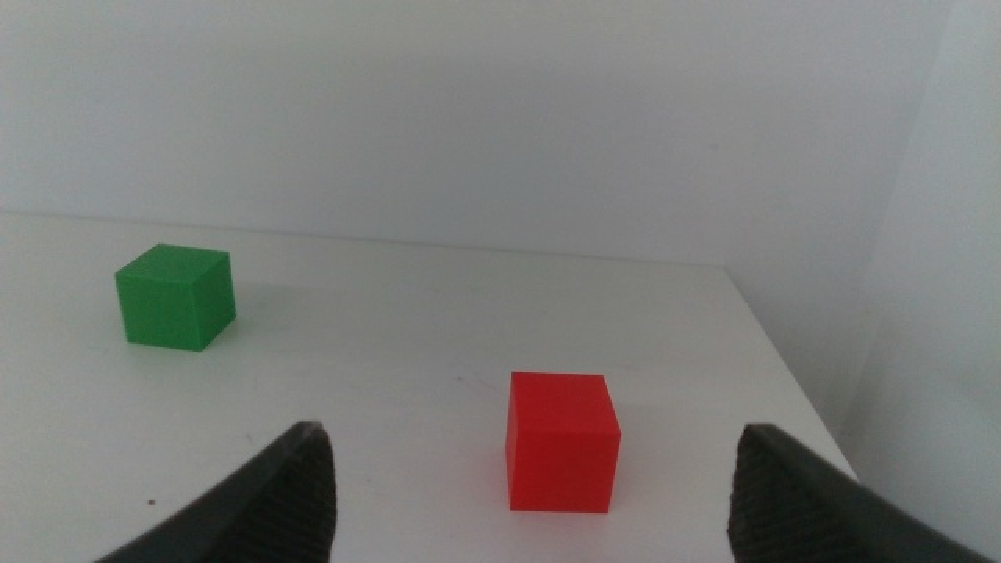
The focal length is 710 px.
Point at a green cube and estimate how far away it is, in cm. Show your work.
Location: (174, 294)
Edge pixels: (175, 246), (175, 347)
Apparent size = 347 - 246 = 101 px
True size ≈ 7.1 cm
Distance = focal length · true size / apparent size = 710 · 7.1 / 101 = 49.9 cm
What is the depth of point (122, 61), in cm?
59.4
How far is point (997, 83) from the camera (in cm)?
51.5
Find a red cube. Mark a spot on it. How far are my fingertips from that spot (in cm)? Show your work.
Where the fingertips would meet: pixel (540, 468), depth ≈ 11.9 cm
Red cube: pixel (559, 441), depth ≈ 34.2 cm
Ahead = object depth - fingertip depth = 34.2 - 11.9 = 22.3 cm
Right of the fingertips ≈ 2.2 cm
Down from the fingertips ≈ 4.7 cm
Distance = √(ahead² + right² + down²) = √(22.3² + 2.2² + 4.7²) = 22.9 cm
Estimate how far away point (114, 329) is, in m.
0.492
